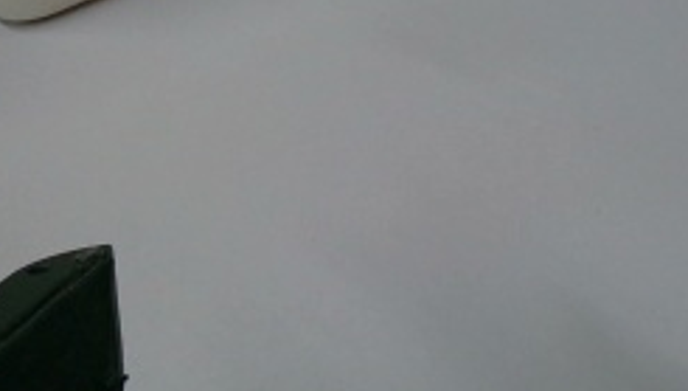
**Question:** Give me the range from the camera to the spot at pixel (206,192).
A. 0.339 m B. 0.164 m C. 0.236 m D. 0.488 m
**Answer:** C

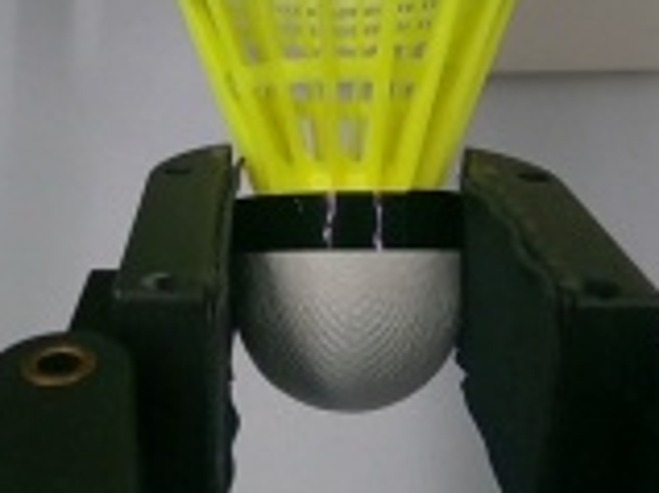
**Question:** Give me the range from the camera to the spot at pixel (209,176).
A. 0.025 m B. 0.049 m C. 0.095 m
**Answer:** C

